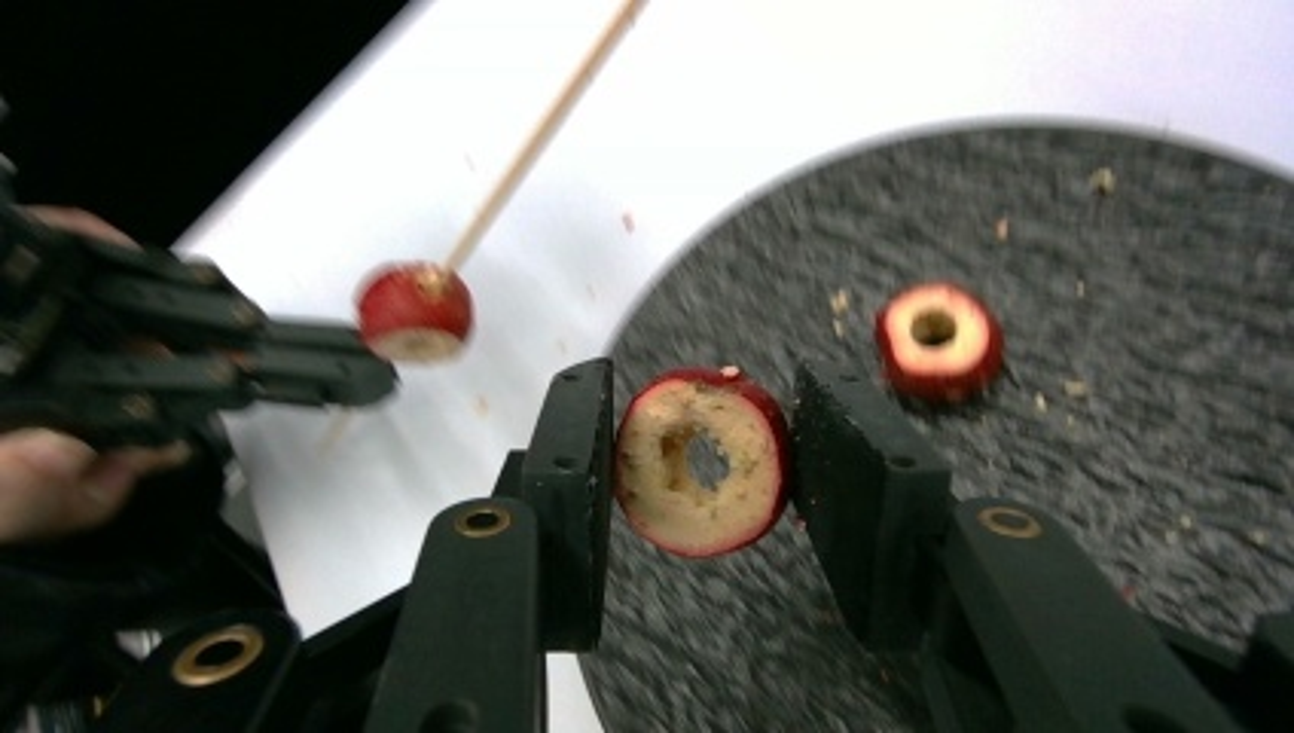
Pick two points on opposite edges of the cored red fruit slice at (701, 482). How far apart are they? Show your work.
True span ≈ 2.9 cm
Edge pixels: (701, 371), (701, 557)
Apparent span = 557 − 371 = 186 px
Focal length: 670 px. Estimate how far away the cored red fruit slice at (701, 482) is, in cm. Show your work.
Depth = focal length × true span / apparent span = 670 × 2.9 / 186 = 10.4 cm
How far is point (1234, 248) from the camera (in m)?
0.152
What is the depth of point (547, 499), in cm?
7.3
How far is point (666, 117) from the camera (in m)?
0.277
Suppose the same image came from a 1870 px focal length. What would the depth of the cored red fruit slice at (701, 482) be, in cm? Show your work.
Depth = focal length × true span / apparent span = 1870 × 2.9 / 186 = 29.2 cm
